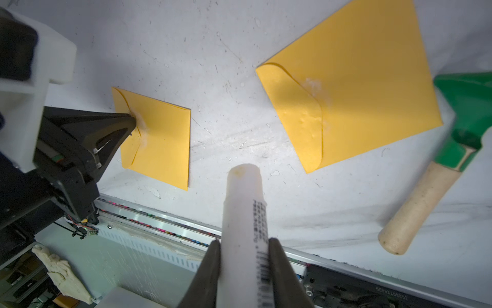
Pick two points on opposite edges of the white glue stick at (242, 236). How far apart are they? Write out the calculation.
Physical size ~ 2.2 cm
Opposite edges: (221, 236), (267, 236)
Size in pixels = 267 - 221 = 46 px
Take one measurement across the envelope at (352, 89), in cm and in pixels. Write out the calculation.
Physical size ~ 10.8 cm
Opposite edges: (327, 18), (374, 148)
Size in pixels = sqrt((374 - 327)**2 + (148 - 18)**2) = 138 px
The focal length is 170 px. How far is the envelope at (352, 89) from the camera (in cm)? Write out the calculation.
Distance from the camera = focal length * physical size / size in pixels = 170 * 10.8 / 138 = 13.3 cm
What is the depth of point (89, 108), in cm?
24.0
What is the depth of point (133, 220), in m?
0.338
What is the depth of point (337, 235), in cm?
20.8
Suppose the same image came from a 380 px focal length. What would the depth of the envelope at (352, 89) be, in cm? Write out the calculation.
Distance from the camera = focal length * physical size / size in pixels = 380 * 10.8 / 138 = 29.7 cm
